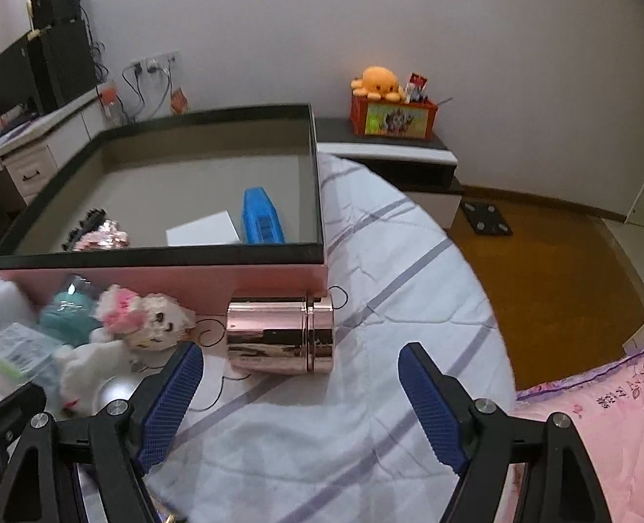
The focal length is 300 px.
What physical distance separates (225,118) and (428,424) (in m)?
0.343

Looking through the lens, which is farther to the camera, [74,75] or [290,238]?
[74,75]

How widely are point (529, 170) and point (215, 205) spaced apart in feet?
6.144

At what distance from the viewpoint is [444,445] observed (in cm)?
7.0

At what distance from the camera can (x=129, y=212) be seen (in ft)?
0.822

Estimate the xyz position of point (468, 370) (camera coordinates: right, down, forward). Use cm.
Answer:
(9.0, 6.4, 15.7)

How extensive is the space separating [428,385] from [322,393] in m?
0.077

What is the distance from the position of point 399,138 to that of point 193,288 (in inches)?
45.18

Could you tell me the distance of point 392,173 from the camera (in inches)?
42.14

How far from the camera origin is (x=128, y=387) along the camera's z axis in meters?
0.113

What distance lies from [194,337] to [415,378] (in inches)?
5.24

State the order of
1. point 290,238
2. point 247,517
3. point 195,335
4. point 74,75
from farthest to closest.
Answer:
point 74,75, point 290,238, point 195,335, point 247,517

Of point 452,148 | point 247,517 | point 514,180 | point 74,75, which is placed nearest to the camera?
point 247,517

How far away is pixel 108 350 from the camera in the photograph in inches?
4.68

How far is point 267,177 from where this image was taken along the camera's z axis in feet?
0.957

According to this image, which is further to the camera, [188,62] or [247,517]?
[188,62]

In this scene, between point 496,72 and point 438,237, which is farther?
point 496,72

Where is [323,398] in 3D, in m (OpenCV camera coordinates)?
(0.002, 0.072, 0.147)

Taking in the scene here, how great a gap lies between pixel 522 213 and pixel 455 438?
1.904 m

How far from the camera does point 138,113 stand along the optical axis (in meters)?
1.091

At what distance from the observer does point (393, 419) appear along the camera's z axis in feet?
0.455

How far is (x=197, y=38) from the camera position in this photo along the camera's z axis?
90.8cm

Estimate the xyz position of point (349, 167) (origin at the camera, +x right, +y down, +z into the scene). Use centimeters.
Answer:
(3.0, -10.0, 30.9)
